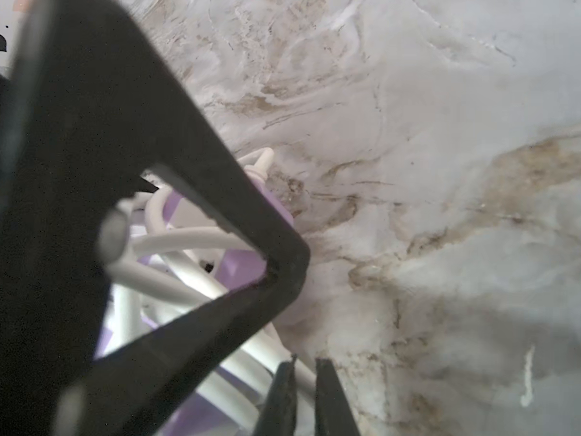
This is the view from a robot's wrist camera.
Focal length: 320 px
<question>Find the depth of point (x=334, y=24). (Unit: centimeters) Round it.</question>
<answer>Somewhere near 21 centimeters.</answer>
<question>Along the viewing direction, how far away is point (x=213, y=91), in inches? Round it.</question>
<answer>10 inches or so.</answer>
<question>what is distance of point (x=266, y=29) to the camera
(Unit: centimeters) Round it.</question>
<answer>Roughly 25 centimeters.</answer>
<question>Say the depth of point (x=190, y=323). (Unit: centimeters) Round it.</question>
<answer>Depth: 7 centimeters.</answer>
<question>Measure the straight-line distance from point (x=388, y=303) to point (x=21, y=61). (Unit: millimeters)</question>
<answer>132 millimeters</answer>
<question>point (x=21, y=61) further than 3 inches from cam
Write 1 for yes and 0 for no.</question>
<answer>0</answer>
